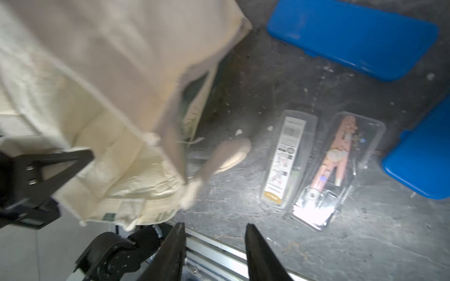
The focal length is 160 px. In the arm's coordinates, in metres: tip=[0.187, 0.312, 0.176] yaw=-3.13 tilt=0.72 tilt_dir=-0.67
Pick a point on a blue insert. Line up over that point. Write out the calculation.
Blue insert: pixel (378, 42)
Going straight down, the gripper lands at: (283, 174)
Gap right in the image ≈ 0.093 m
Gap up in the image ≈ 0.142 m
Image right, in the arm's axes = (cos(yaw), sin(yaw)) = (cos(-3.13), sin(-3.13)) = (-1.000, -0.012)
Image up, in the arm's axes = (-sin(yaw), cos(yaw)) = (0.012, -1.000)
Move = gap right × image right + gap up × image up = 0.093 × (-1.000, -0.012) + 0.142 × (0.012, -1.000) = (-0.091, -0.143) m
New position = tip + move = (0.187, 0.312) + (-0.091, -0.143) = (0.096, 0.169) m
Length of the move = √((-0.091)² + (-0.143)²) = 0.169 m
Lined up to begin with (within 0.02 m)? 0.169 ≥ 0.02, so no
